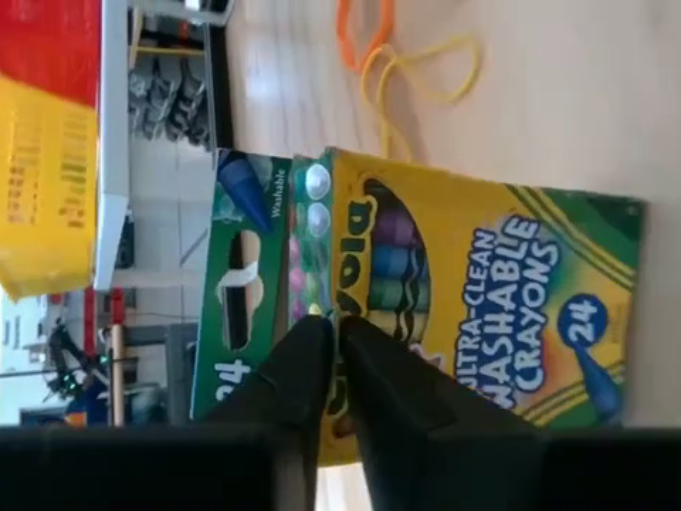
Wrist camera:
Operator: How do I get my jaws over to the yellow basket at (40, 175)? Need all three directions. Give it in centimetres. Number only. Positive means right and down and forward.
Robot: (-16, -1, 17)
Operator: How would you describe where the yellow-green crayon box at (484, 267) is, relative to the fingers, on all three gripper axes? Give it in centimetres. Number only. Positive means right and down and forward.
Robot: (4, -2, 1)
